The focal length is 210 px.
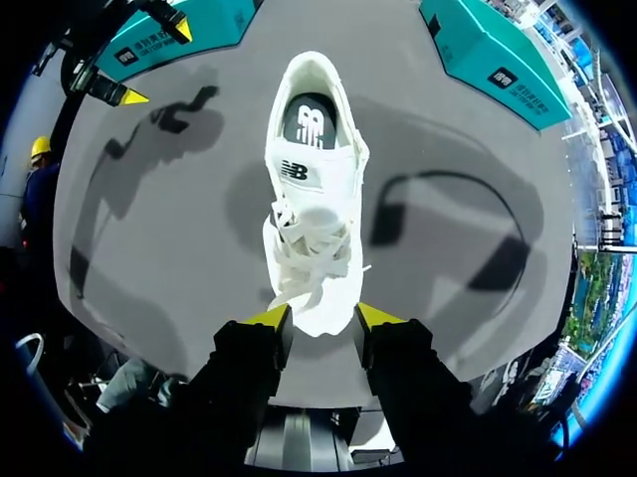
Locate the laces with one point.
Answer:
[304,243]

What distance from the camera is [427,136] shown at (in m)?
0.272

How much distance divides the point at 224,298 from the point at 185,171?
189 mm

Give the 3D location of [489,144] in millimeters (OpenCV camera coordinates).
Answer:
(310, -158, 280)

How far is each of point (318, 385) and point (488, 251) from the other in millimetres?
349

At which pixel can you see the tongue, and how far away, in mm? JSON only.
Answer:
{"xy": [302, 171], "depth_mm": 168}

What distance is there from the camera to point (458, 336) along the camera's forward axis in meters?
0.272

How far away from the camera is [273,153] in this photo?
0.551ft

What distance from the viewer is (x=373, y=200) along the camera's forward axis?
266mm

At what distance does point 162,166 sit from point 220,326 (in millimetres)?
256

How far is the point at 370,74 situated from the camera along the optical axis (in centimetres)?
26.7

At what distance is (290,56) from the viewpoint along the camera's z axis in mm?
259

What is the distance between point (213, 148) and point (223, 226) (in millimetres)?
112

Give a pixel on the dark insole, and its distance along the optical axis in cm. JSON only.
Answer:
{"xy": [310, 124], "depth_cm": 21.9}

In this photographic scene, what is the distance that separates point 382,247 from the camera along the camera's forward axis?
0.266m

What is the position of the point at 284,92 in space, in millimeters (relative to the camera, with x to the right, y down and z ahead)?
(-37, -131, 170)

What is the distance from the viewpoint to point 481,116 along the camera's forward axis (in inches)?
11.03

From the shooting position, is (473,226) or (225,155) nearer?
(225,155)

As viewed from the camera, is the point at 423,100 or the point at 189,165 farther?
the point at 423,100
